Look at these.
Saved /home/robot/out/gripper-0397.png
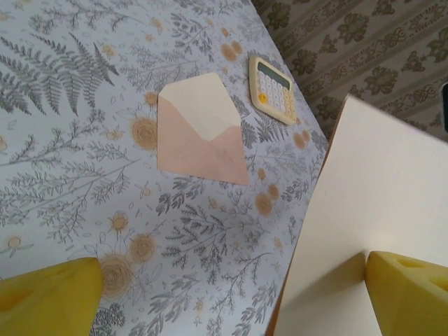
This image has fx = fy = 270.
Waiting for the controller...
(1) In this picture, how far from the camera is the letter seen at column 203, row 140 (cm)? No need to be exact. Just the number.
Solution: 41
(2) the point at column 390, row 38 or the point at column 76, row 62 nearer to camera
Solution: point at column 76, row 62
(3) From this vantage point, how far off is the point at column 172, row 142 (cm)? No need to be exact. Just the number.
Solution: 37
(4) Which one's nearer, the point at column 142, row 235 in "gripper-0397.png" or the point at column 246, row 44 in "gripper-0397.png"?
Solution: point at column 142, row 235 in "gripper-0397.png"
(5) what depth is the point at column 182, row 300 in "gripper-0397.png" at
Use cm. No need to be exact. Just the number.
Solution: 31
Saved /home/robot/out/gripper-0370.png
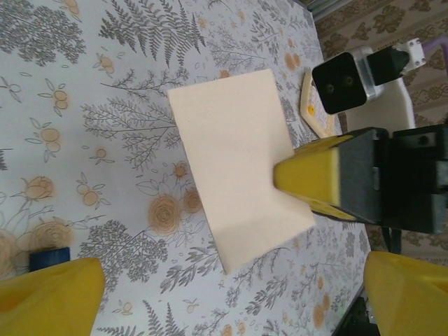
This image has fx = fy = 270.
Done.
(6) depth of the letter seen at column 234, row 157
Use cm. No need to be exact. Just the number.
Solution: 16
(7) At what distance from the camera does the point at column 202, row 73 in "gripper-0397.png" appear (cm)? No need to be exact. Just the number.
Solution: 47
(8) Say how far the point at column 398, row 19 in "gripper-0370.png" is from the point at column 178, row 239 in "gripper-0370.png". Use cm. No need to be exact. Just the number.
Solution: 76
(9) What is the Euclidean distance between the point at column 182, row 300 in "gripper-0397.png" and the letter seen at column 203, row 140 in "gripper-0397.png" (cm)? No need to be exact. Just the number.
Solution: 22
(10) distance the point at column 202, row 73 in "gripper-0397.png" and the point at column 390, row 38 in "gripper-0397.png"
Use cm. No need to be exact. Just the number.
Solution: 45
